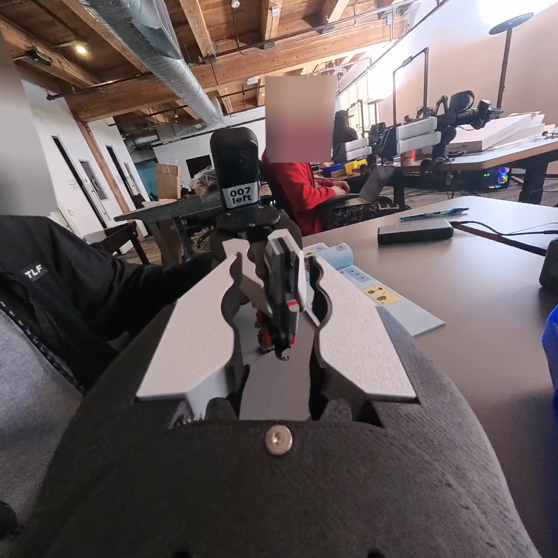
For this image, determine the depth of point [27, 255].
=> 11.4 in
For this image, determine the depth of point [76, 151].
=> 182.0 in
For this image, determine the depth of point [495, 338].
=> 9.0 in
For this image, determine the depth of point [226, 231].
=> 9.7 in
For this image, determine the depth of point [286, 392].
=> 9.1 in
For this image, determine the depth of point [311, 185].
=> 48.9 in
